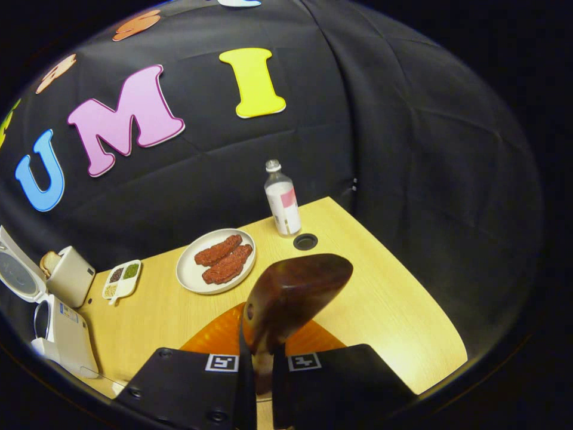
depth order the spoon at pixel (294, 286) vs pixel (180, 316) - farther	pixel (180, 316)
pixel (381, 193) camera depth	71.6 centimetres
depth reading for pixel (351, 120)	64.2 centimetres
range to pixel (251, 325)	7.1 centimetres
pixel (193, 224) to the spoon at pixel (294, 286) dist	62.4 centimetres
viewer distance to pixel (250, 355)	6.6 centimetres
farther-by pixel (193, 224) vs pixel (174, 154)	13.4 centimetres
